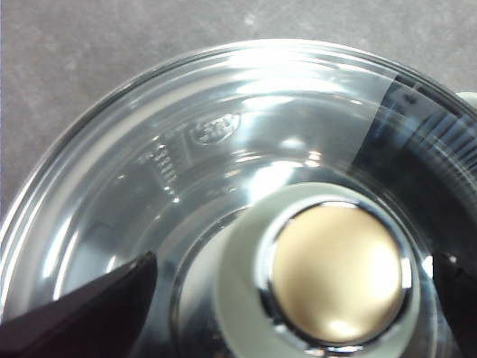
I need to line up with the knob at (335, 274). How far sideways? Answer: 0.5 inches to the right, approximately.
